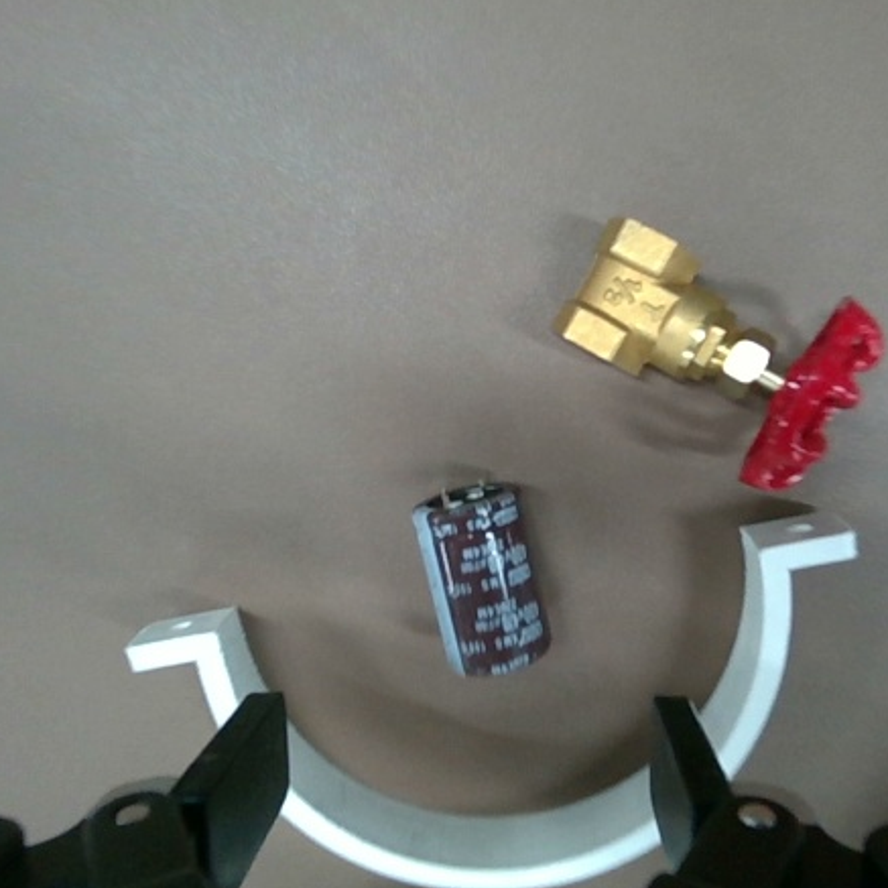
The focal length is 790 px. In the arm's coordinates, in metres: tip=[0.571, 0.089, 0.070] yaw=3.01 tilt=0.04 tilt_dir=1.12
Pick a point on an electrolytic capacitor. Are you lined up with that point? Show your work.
Electrolytic capacitor: pixel (486, 580)
Spot straight below the gripper: (480, 668)
Offset right in the picture ≈ 0.003 m
Offset up in the picture ≈ 0.024 m
Picture right, in the arm's axes = (cos(yaw), sin(yaw)) = (cos(3.01), sin(3.01)) = (-0.991, 0.131)
Picture up, in the arm's axes = (-sin(yaw), cos(yaw)) = (-0.131, -0.991)
Move = offset right · picture right + offset up · picture up = 0.003 · (-0.991, 0.131) + 0.024 · (-0.131, -0.991) = (-0.006, -0.023) m
New position = tip + move = (0.571, 0.089) + (-0.006, -0.023) = (0.565, 0.066) m
Length of the move = √((-0.006)² + (-0.023)²) = 0.024 m
Lined up (within 0.02 m)? 0.024 ≥ 0.02, so no
